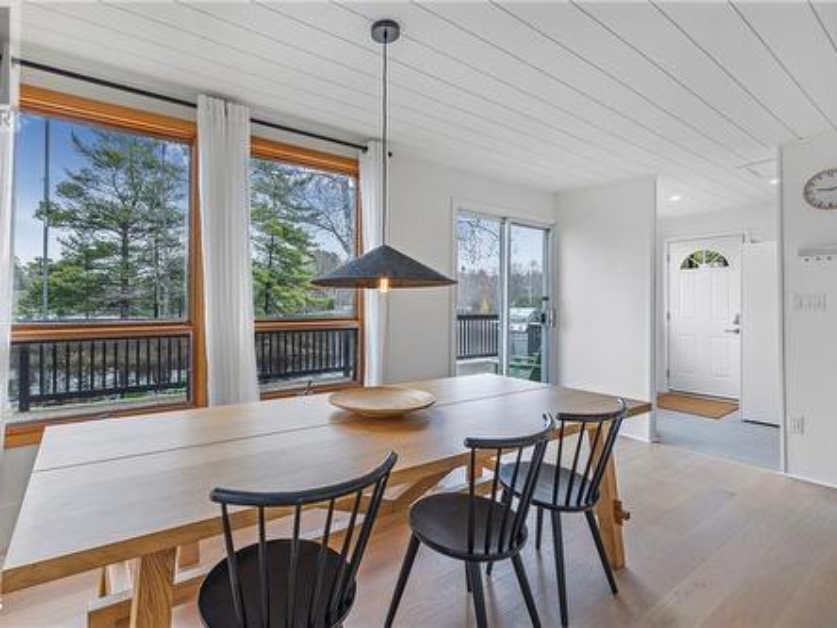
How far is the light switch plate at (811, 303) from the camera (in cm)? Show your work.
Edge pixels: (792, 303), (826, 302)
True span ~ 25.0 cm
Apparent span = sqrt((826 - 792)**2 + (303 - 302)**2) = 34 px
Focal length ~ 460 px
Depth = focal length * true span / apparent span = 460 * 25.0 / 34 = 338.2 cm
